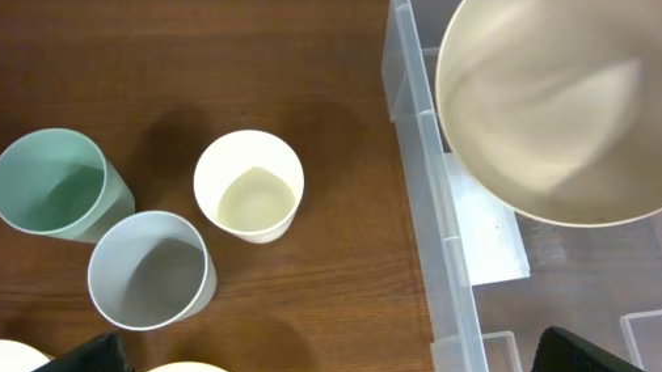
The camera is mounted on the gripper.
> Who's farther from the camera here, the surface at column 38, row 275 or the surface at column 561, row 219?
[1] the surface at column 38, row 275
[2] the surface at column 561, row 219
1
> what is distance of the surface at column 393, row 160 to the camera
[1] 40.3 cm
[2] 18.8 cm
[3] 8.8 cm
1
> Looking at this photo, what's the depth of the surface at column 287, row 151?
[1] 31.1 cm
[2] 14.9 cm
1
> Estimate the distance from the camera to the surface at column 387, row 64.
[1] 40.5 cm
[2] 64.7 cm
1
